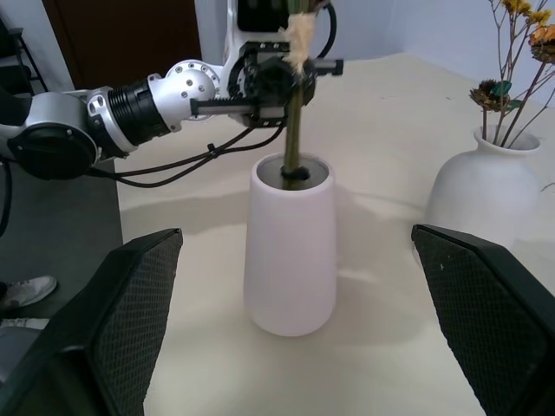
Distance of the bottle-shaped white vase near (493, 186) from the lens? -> 10.3 inches.
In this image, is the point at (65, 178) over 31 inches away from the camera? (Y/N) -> N.
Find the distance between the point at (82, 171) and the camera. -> 12.6 inches.
